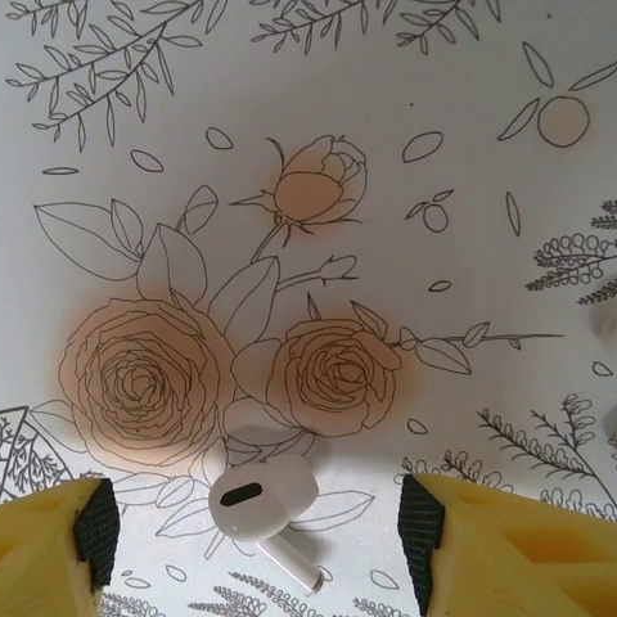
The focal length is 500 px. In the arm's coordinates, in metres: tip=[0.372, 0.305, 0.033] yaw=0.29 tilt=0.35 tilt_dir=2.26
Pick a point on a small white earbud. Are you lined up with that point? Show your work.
Small white earbud: pixel (256, 498)
Where the gripper would land: (265, 474)
Offset right in the picture ≈ -0.002 m
Offset up in the picture ≈ -0.004 m
Picture right, in the arm's axes = (cos(yaw), sin(yaw)) = (cos(0.29), sin(0.29)) = (0.958, 0.286)
Picture up, in the arm's axes = (-sin(yaw), cos(yaw)) = (-0.286, 0.958)
Move = offset right × picture right + offset up × picture up = -0.002 × (0.958, 0.286) + (-0.004) × (-0.286, 0.958) = (-0.001, -0.004) m
New position = tip + move = (0.372, 0.305) + (-0.001, -0.004) = (0.371, 0.301) m
Distance to move = √((-0.001)² + (-0.004)²) = 0.004 m
Lined up (within 0.02 m)? 0.004 < 0.02, so yes
